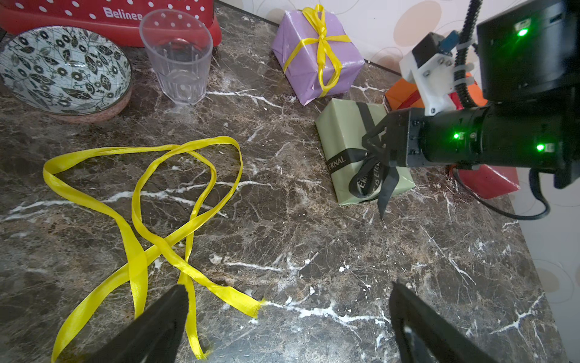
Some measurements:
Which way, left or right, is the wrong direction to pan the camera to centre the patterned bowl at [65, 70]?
right
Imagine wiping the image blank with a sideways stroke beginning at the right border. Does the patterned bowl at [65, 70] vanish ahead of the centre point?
no
